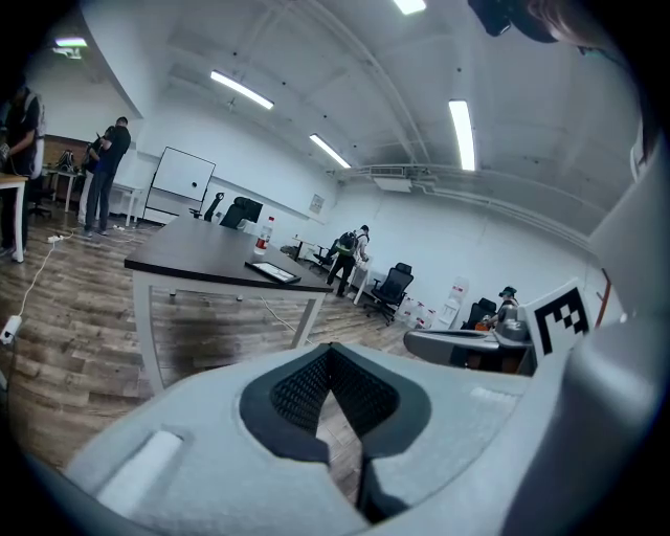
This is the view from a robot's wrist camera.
Relative to the camera, the point at 208,168 sits at a depth of 2.63 m.
Looking through the camera, the point at 455,307 is about 2.47 m away.
The camera is separated from the point at 340,384 by 0.09 m.
The distance from the camera to the point at 304,194 is 4.51 m.
